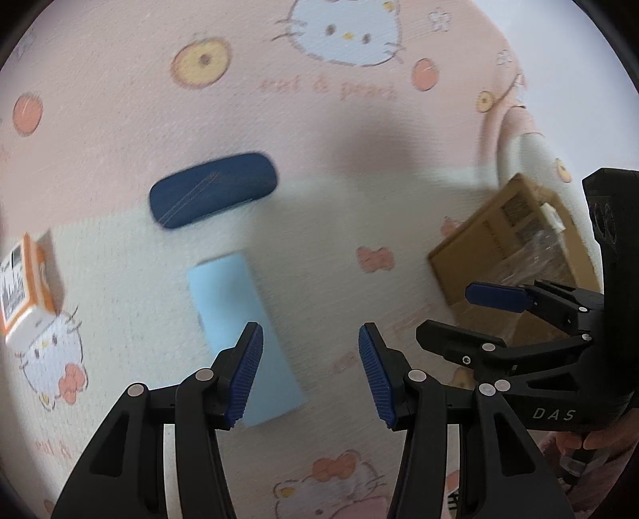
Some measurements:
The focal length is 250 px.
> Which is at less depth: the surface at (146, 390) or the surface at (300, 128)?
the surface at (146, 390)
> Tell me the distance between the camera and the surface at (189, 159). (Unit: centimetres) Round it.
27 cm
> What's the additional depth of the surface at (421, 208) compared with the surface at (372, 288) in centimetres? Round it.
9 cm
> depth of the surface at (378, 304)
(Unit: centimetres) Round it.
29 cm
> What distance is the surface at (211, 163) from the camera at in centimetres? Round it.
26 cm
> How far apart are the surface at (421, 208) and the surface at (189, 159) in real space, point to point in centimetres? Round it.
37 cm
